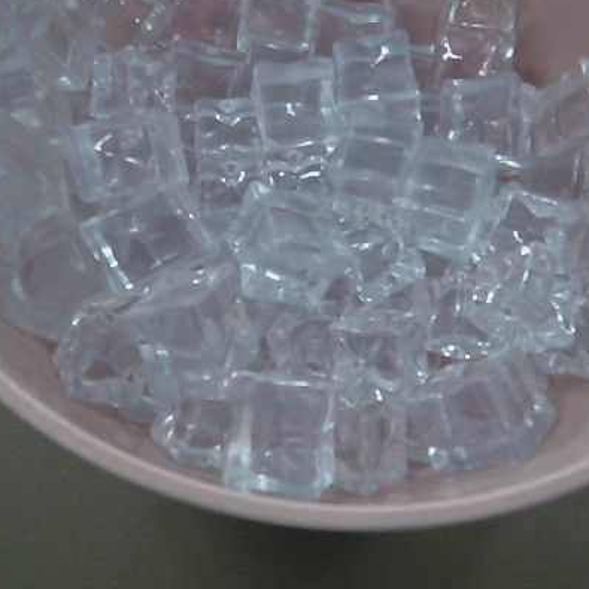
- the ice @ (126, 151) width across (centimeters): 3.0
